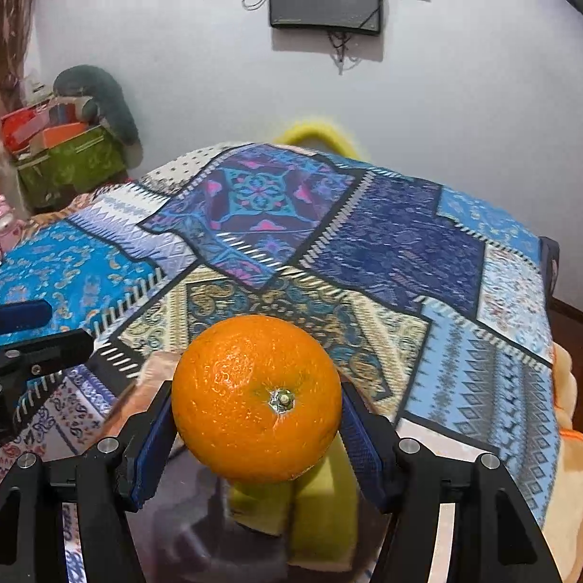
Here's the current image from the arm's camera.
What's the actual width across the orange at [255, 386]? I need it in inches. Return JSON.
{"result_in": 2.4}
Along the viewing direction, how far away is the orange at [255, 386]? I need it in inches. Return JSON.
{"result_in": 3.8}
